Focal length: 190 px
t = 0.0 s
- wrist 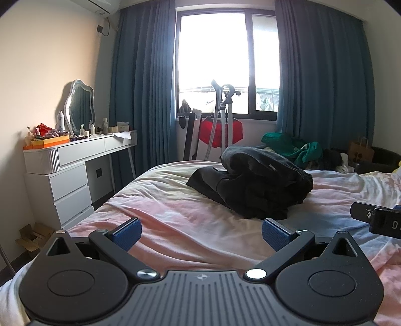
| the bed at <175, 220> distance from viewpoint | 41 centimetres |
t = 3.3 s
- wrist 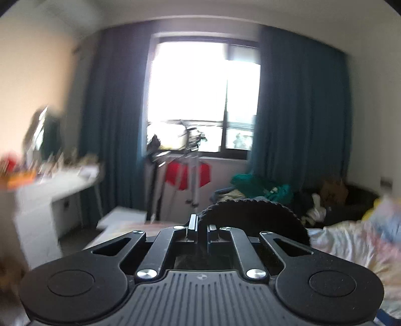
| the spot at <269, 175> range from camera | 185 centimetres |
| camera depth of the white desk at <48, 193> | 97 centimetres |
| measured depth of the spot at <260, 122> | 177 centimetres |
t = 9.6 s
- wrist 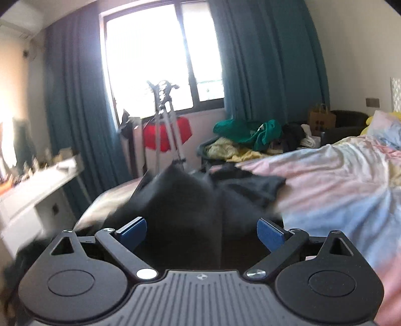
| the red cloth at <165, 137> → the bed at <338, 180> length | 116 centimetres |
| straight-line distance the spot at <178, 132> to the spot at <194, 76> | 95 centimetres |
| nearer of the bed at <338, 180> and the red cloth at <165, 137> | The bed |
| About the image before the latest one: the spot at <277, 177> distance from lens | 185 centimetres |
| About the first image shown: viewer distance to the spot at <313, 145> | 142 centimetres |
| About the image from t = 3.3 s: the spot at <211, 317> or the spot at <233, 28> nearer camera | The spot at <211, 317> |
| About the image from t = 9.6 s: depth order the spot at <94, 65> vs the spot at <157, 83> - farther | The spot at <94, 65> |
